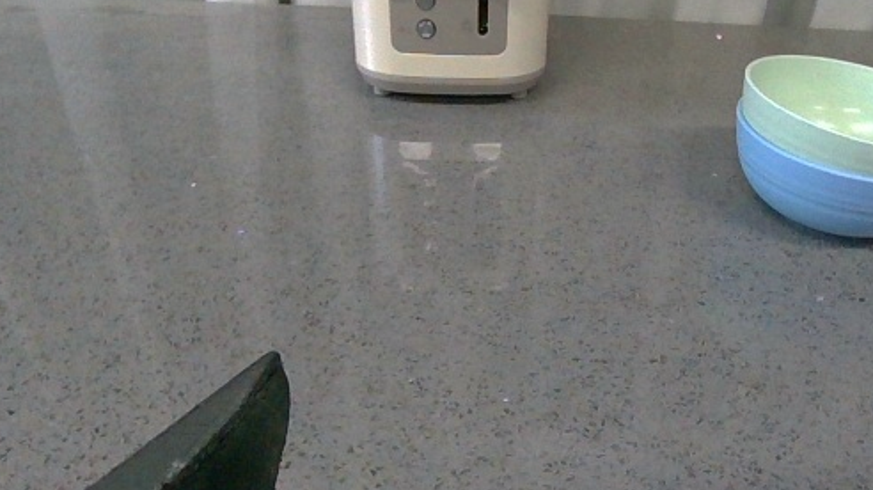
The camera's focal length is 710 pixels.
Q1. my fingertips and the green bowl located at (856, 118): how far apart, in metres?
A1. 0.438

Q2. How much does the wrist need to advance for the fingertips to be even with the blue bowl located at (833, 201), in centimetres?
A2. 26.2

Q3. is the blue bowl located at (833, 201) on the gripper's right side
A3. Yes.

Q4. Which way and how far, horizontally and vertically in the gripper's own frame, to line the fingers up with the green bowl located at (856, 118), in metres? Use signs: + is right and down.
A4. (0.221, 0.099)

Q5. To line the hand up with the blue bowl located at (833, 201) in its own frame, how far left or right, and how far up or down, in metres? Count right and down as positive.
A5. (0.167, 0.108)

